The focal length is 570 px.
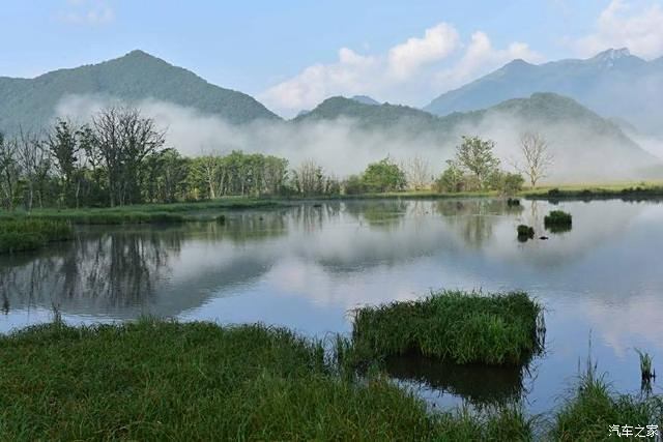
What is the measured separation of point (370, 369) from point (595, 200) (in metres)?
62.9

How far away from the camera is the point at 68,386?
25.7 ft

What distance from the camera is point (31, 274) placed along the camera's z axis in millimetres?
22453

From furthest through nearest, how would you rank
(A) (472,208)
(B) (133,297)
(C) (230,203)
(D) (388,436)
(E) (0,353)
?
(C) (230,203) > (A) (472,208) > (B) (133,297) > (E) (0,353) > (D) (388,436)

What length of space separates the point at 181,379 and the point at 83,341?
343cm

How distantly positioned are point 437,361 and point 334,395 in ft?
13.3

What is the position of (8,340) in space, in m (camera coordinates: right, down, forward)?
(-6.04, 2.23, 10.63)

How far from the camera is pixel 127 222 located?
4797 centimetres

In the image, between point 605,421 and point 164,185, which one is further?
point 164,185

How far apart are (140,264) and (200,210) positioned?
39.4 m

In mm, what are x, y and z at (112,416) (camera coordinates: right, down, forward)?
(-2599, 2322, 6734)

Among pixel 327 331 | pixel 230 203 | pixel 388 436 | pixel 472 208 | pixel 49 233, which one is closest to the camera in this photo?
pixel 388 436

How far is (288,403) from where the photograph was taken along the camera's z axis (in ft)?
22.2

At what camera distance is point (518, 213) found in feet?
155

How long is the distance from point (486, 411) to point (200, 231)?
34002 millimetres

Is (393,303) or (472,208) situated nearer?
(393,303)

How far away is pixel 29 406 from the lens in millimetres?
7023

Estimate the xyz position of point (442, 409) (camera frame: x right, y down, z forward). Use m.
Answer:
(1.66, 2.81, 8.45)

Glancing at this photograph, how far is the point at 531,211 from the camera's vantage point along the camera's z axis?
49406 mm

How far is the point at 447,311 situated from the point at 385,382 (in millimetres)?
4513

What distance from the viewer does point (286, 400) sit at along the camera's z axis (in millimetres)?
6809

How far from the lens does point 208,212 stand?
202 feet

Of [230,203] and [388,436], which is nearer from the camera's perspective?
[388,436]
